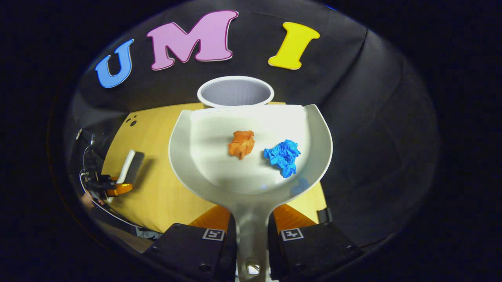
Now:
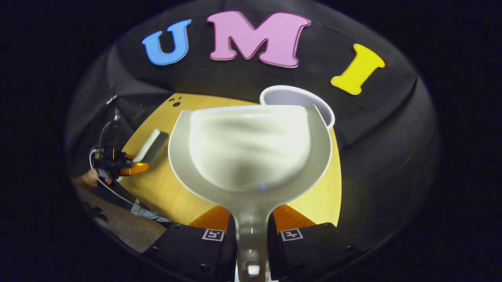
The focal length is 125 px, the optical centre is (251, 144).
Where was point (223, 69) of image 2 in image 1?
[166, 77]
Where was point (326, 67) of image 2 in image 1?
[260, 50]
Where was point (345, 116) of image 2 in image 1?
[294, 92]
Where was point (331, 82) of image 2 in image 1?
[269, 63]
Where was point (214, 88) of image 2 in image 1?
[163, 98]
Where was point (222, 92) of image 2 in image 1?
[171, 99]
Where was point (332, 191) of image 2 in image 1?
hidden
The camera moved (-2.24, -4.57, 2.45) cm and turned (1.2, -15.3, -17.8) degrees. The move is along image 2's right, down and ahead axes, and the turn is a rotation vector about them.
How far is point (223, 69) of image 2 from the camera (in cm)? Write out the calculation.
In image 1: (166, 77)
Lens distortion: too large to triangulate
Depth ≈ 45.5 cm
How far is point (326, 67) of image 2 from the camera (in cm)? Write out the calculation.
In image 1: (260, 50)
Lens distortion: too large to triangulate
Depth ≈ 29.5 cm
